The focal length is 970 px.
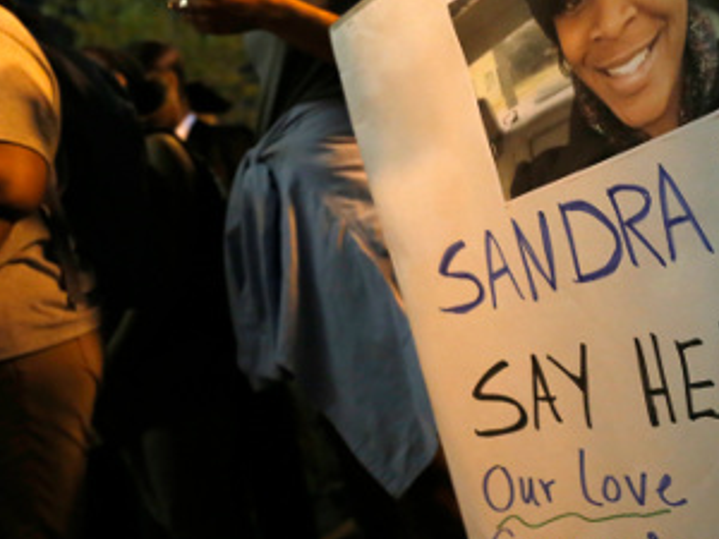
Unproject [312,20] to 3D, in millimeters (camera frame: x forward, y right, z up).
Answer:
(1825, -89, 473)

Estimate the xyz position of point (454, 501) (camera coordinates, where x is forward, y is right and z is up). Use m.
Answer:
(1.80, 0.17, -0.42)

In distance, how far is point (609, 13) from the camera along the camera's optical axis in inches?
44.5

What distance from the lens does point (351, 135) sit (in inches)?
75.2

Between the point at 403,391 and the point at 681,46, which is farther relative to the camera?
the point at 403,391

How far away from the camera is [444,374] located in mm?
1473

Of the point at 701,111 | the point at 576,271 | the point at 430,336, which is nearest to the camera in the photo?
the point at 701,111

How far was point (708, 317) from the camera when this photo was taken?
1.09 m

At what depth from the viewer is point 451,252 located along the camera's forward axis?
1.43 m

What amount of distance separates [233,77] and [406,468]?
737 inches

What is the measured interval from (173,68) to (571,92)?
3060mm

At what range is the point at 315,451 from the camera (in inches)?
201

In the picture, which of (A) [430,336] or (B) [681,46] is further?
(A) [430,336]

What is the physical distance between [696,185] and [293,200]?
936 millimetres

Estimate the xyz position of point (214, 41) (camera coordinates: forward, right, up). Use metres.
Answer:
(20.04, -3.01, 4.73)

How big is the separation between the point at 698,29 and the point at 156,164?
1833 millimetres

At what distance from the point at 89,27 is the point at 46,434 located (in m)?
19.7

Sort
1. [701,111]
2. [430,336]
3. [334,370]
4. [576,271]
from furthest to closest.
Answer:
[334,370], [430,336], [576,271], [701,111]

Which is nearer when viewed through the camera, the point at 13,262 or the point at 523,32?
the point at 523,32

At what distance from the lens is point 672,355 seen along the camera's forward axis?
1136 mm

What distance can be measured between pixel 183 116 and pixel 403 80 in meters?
2.50

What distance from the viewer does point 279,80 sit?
2.05 m

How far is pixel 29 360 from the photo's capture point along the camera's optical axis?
1.83m
